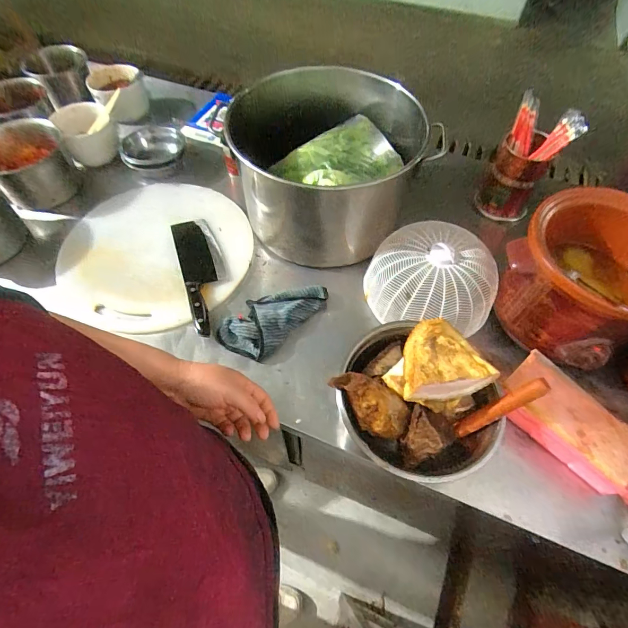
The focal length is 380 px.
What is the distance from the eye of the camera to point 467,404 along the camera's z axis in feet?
1.918

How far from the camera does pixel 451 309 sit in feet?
2.101

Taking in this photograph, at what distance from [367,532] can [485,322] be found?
90.1 cm

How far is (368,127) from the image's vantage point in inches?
27.94

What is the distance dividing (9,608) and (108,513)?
4.6cm

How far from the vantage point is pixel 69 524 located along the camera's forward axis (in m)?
0.156

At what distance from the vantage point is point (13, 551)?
0.138 m

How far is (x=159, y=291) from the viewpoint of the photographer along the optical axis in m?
0.755

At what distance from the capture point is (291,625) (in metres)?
1.126

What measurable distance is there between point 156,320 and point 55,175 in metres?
0.498

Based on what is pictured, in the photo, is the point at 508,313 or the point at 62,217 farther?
the point at 62,217

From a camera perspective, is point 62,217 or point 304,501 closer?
point 62,217

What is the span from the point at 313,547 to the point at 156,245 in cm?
104.3

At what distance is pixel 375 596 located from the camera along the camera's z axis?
3.761 feet

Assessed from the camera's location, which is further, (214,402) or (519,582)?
(519,582)

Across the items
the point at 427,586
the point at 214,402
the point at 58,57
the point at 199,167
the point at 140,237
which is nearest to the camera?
the point at 214,402

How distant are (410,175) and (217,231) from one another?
0.418 meters

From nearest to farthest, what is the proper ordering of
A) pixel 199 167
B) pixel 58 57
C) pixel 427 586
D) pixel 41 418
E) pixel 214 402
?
pixel 41 418, pixel 214 402, pixel 199 167, pixel 58 57, pixel 427 586

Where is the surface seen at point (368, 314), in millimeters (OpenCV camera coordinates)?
(103, 2, 716)

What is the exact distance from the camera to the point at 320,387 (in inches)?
25.44

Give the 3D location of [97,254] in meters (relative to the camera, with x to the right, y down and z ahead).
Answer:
(-0.468, -0.128, 0.820)

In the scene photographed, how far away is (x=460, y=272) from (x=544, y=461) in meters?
0.323

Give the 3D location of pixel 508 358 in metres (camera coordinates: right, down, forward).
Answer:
(0.346, 0.080, 0.675)
